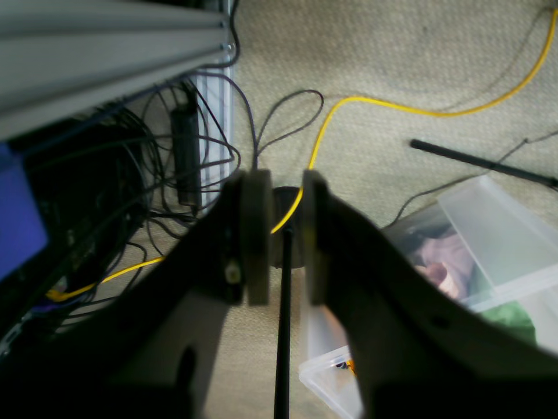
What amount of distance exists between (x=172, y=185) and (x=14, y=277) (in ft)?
1.165

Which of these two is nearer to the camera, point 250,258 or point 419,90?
point 250,258

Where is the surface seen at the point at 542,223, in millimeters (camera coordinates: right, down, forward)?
(444, 24, 526)

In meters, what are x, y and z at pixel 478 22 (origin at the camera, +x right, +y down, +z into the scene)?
(0.349, -0.325, 0.547)

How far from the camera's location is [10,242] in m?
0.127

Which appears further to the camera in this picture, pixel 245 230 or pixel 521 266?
pixel 521 266

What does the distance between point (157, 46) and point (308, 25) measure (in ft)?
1.215

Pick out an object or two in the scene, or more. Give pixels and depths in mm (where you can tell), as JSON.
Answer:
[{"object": "clear plastic bin", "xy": [493, 273]}, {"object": "carpet", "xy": [404, 52], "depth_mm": 579}, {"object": "yellow cable", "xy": [436, 114]}]

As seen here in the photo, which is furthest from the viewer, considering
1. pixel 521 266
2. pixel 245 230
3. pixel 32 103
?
pixel 521 266

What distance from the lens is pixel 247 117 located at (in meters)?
0.657

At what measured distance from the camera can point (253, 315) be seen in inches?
37.89

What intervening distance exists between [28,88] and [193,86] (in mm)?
477

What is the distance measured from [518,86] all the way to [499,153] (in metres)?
0.131

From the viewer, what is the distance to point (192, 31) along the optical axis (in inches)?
14.79

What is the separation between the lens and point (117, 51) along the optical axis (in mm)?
233

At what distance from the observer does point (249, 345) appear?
1.028 metres

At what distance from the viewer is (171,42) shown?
0.323 m

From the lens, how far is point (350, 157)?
0.684 metres
